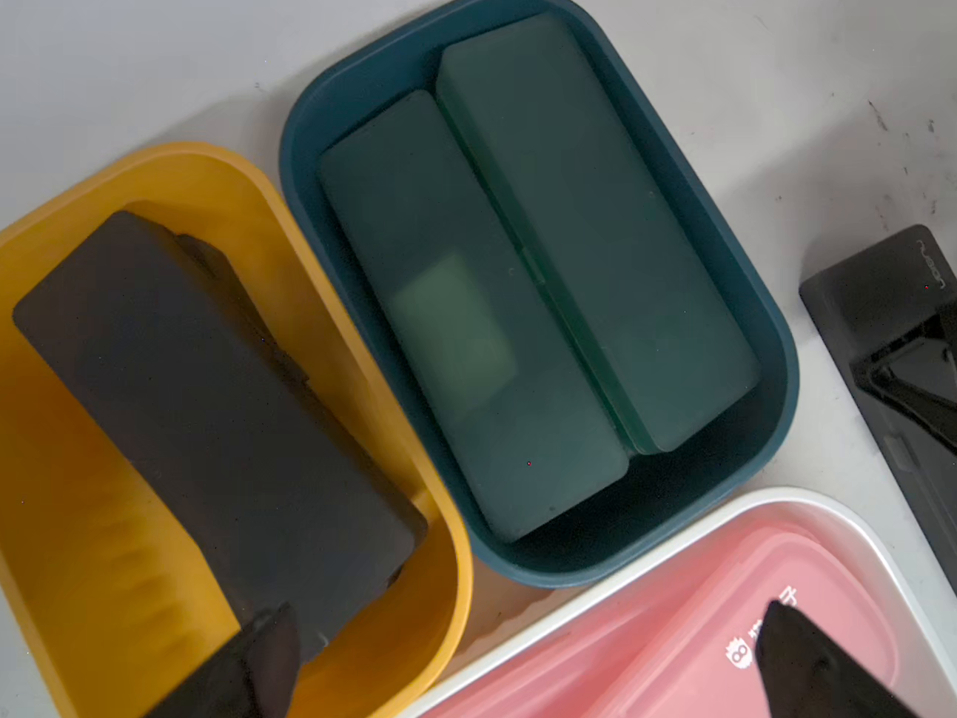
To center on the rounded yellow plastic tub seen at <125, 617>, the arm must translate left.
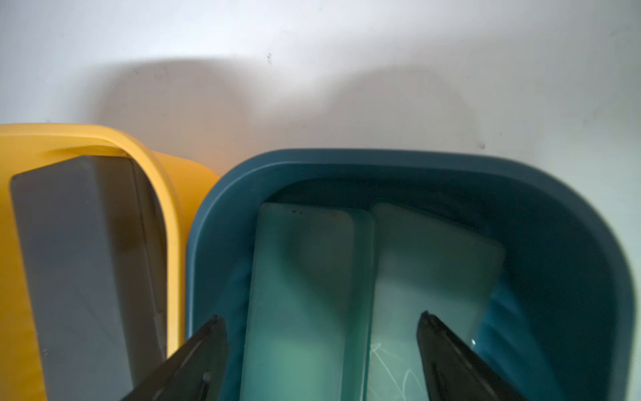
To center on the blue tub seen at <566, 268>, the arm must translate right.
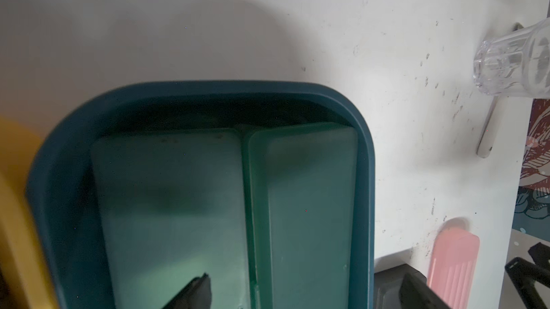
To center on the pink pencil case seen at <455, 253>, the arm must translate right.
